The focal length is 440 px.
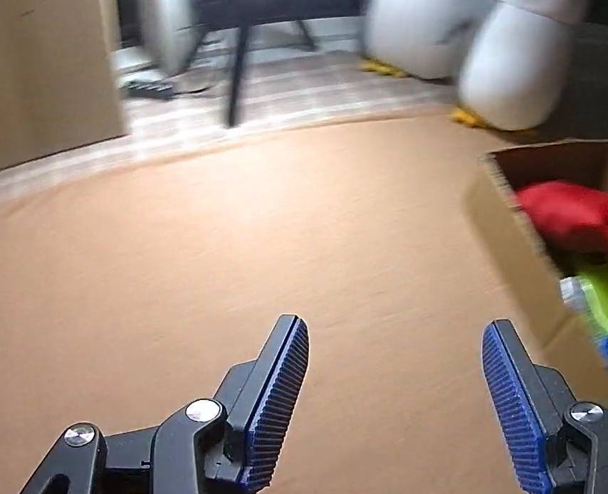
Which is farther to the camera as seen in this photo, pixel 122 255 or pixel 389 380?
pixel 122 255

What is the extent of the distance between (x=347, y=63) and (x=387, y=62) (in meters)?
0.055

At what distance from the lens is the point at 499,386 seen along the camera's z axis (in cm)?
9.7

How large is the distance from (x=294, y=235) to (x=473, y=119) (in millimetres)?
252

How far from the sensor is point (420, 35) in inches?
17.58

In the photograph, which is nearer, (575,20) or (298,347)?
(298,347)

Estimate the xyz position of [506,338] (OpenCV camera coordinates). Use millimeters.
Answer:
(51, 24, 102)

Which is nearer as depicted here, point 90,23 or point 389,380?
point 389,380

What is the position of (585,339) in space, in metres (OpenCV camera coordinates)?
(0.176, 0.064, 0.233)

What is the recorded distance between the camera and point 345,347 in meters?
0.298

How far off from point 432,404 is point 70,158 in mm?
409

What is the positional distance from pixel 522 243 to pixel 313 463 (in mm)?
210

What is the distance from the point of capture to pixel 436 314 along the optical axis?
0.312 metres

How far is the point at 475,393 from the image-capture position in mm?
275

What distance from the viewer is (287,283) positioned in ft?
1.077

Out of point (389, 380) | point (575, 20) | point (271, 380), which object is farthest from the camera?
point (575, 20)

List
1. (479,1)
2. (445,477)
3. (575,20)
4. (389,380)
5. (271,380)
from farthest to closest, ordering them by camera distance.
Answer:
(479,1) > (575,20) > (389,380) > (445,477) > (271,380)

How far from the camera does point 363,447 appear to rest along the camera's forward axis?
255mm

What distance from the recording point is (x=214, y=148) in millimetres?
415

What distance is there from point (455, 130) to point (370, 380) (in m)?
0.298

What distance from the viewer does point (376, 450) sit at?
0.832 ft

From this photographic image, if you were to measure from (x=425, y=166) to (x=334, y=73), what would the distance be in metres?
0.189

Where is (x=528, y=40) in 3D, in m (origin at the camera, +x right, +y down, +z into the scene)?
(0.212, -0.201, 0.350)
